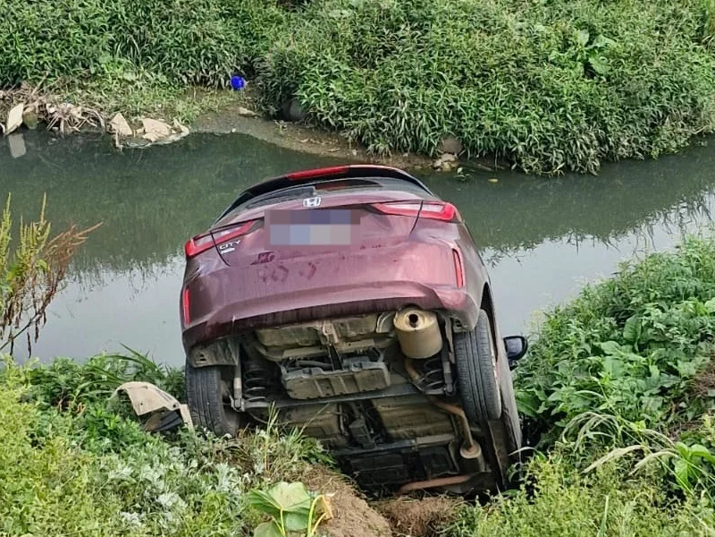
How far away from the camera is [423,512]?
4.78 metres

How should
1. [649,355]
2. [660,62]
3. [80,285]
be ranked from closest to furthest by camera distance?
[649,355] → [80,285] → [660,62]

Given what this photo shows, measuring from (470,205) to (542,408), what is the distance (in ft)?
12.8

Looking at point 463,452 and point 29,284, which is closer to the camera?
point 463,452

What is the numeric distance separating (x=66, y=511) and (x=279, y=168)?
6705 mm

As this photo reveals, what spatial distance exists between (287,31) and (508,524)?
28.8 ft

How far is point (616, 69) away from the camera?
10.3 m

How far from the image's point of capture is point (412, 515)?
4756 mm

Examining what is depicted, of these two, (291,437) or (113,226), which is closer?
(291,437)

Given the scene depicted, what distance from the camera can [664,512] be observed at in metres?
3.81

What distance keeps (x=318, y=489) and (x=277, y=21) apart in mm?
8420

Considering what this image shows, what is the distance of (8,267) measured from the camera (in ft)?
20.8

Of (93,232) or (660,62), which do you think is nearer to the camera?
(93,232)

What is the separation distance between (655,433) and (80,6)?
9088 mm

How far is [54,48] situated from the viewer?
1087 cm

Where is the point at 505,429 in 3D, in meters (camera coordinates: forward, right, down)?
(4.70, 0.68, 0.74)

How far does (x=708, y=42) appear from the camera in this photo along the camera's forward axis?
37.1 ft

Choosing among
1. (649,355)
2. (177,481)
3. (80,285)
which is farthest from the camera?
(80,285)

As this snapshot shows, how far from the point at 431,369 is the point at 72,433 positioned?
1641 mm

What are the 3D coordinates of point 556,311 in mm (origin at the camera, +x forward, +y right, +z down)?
(6729, 1296, 284)

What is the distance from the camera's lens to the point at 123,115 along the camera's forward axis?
10.7 metres

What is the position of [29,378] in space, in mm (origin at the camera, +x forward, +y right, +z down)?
(5012, -1622, 542)

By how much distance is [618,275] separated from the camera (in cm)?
700
